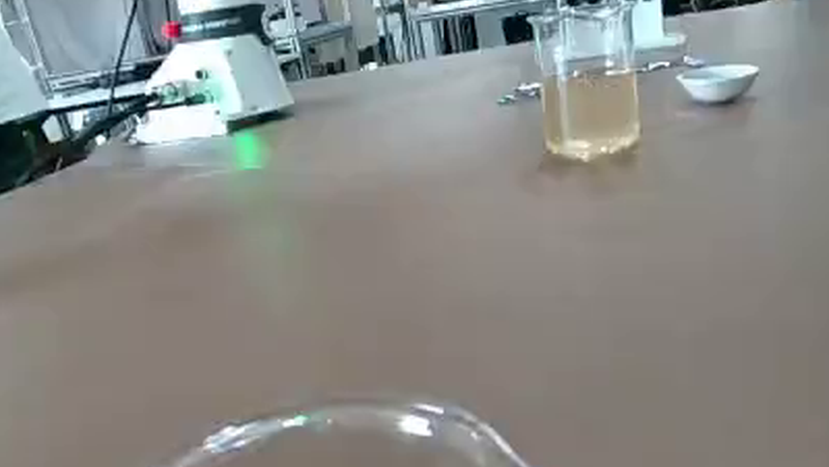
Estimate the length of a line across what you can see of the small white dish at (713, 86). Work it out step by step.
Physical span ≈ 5.7 cm
Edge pixels: (680, 84), (751, 84)
Apparent span = 751 - 680 = 71 px
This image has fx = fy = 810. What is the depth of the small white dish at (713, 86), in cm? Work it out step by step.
Depth = focal length · physical span / apparent span = 810 · 5.7 / 71 = 65.0 cm
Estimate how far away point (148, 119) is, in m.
1.067
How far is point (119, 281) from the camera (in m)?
0.480
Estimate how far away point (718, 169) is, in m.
0.500
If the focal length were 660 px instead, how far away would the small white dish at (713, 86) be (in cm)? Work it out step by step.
Depth = focal length · physical span / apparent span = 660 · 5.7 / 71 = 53.0 cm
